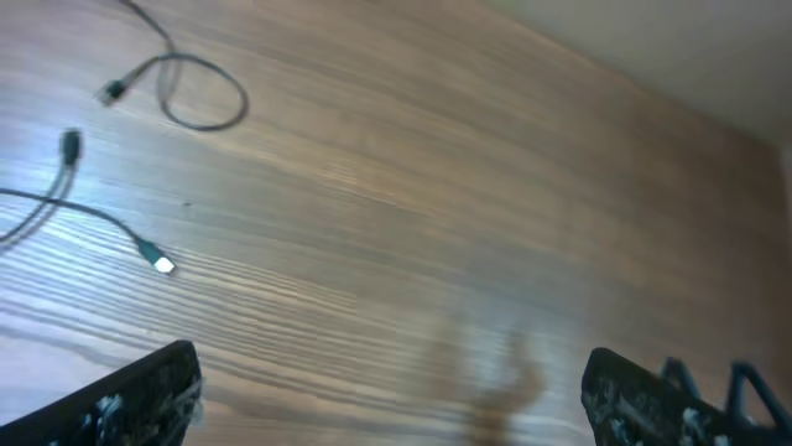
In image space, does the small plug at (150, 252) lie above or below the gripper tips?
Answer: Above.
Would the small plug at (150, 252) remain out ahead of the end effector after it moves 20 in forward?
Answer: No.
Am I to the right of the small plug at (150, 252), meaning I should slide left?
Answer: Yes.
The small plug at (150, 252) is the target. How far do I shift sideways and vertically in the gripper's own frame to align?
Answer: Left: 9.9 in / down: 5.2 in.
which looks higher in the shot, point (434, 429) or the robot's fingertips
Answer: The robot's fingertips.
